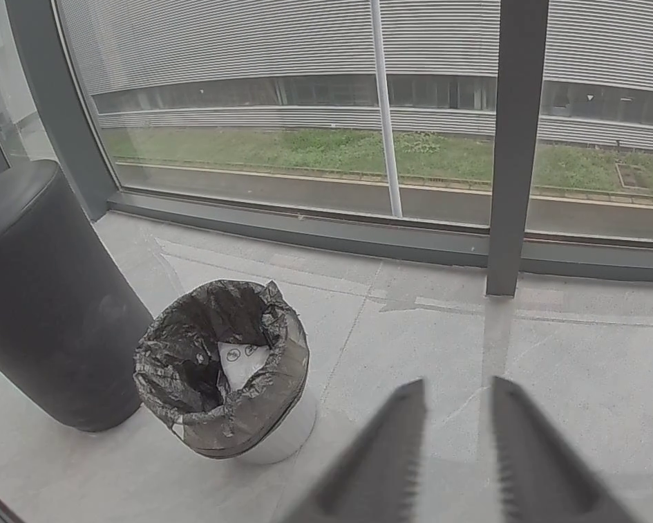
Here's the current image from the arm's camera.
Prompt: Which object has the greater depth, the spot at 557,214 or the spot at 295,427?
Options: the spot at 557,214 | the spot at 295,427
Response: the spot at 557,214

Prompt: What's the depth to the spot at 455,82?
Options: 231 cm | 119 cm | 61 cm
Response: 61 cm

Prompt: Report the depth value at the spot at 566,259.
Options: 32 cm | 68 cm | 15 cm
Response: 68 cm

Prompt: Out of the spot at 311,144 and the spot at 562,478, which is closer in?
Options: the spot at 311,144 | the spot at 562,478
Response: the spot at 562,478

Prompt: Camera-to-spot at 556,328 range?
Options: 62 cm | 35 cm | 112 cm
Response: 62 cm

Prompt: how far is it the spot at 562,478 to the spot at 455,82
Options: 73 cm | 39 cm
Response: 73 cm

